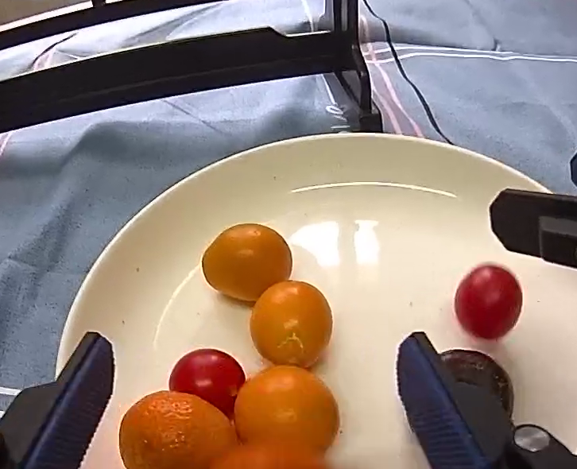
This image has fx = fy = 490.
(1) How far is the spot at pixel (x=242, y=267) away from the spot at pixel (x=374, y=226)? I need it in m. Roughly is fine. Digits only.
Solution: 0.08
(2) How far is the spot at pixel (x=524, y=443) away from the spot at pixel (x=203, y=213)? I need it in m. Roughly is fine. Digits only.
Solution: 0.21
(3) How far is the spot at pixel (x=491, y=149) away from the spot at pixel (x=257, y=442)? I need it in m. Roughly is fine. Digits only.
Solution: 0.26
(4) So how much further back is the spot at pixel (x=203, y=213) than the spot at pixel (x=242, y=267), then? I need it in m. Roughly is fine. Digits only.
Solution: 0.04
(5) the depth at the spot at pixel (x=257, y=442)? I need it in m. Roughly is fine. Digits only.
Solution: 0.16
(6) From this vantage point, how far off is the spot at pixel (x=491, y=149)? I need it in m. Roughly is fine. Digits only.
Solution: 0.32
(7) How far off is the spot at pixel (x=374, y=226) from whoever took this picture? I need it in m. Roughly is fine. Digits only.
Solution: 0.26
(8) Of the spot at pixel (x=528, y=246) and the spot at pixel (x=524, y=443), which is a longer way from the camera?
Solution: spot at pixel (x=528, y=246)
